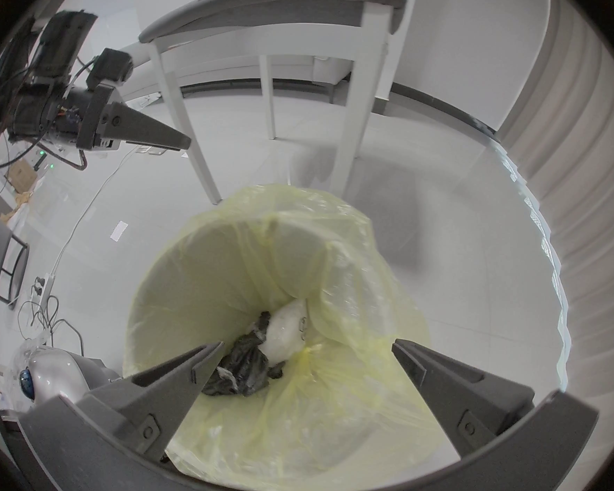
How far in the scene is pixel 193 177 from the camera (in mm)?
544

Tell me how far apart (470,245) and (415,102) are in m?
1.406

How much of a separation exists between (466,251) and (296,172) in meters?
0.586

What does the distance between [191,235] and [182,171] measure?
598 millimetres

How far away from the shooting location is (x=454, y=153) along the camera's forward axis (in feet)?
2.425

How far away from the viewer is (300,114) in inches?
31.17

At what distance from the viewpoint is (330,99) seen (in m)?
0.876

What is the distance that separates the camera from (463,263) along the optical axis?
1.375ft

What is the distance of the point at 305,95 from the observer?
958 millimetres

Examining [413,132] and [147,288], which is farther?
[413,132]

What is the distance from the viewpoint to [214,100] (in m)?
0.956

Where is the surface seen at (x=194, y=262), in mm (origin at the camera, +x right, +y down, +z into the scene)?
(-111, 16, 161)

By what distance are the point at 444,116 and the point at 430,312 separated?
1.622 meters

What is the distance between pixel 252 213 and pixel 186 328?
0.142 meters

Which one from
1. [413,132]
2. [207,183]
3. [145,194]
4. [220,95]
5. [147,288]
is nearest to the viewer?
[147,288]

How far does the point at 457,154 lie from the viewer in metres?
0.744

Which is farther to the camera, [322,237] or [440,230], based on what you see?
[440,230]

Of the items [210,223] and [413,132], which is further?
[413,132]

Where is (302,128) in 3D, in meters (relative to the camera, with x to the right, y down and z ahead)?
(-0.020, -0.511, 0.714)

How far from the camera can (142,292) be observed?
12.2 cm

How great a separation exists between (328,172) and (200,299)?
52.2 centimetres

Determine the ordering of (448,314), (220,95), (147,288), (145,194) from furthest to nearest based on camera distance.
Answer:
(220,95) → (145,194) → (448,314) → (147,288)

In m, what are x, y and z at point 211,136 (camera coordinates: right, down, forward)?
(-0.424, -0.489, 0.684)
